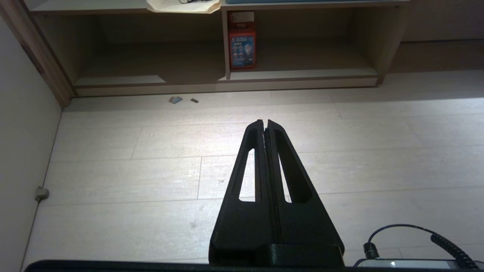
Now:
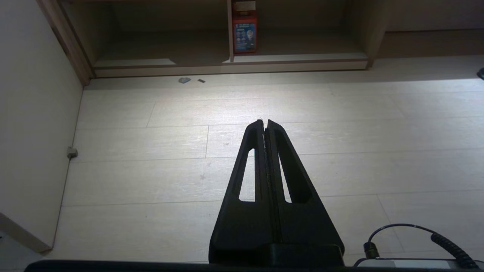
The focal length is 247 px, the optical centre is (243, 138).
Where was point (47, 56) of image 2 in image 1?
[12, 80]
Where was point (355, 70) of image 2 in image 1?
[364, 87]
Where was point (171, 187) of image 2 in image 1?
[157, 240]
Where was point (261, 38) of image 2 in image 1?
[260, 52]
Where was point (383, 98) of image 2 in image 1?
[397, 121]
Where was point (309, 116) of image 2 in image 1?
[315, 144]
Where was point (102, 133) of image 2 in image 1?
[79, 167]
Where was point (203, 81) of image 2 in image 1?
[196, 101]
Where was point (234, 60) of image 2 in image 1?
[231, 77]
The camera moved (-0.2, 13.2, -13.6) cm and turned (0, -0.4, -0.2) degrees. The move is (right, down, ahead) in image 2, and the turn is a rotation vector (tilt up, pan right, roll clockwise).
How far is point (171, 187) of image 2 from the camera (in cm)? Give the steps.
In image 1: (157, 240)
Lens distortion: small
With the camera's turn undone = (157, 240) rotated by (0, 0.4, 0.2) degrees = (159, 239)
Shift in y = 239 - 187 = 52 px
Pixels from centre = 239 - 138 = 101 px
Depth = (focal length * move down - pixels from centre * move ahead) / shift = (247 * 13.2 - 101 * (-13.6)) / 52 = (3260.4 - (-1373.6)) / 52 = 4634 / 52 = 89.1 cm
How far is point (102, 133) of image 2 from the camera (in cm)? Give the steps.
In image 1: (79, 167)
Lens distortion: small
With the camera's turn undone = (79, 167) rotated by (0, 0.4, 0.2) degrees = (81, 166)
Shift in y = 166 - 133 = 33 px
Pixels from centre = 166 - 138 = 28 px
Depth = (focal length * move down - pixels from centre * move ahead) / shift = (247 * 13.2 - 28 * (-13.6)) / 33 = (3260.4 - (-380.8)) / 33 = 3641.2 / 33 = 110.3 cm
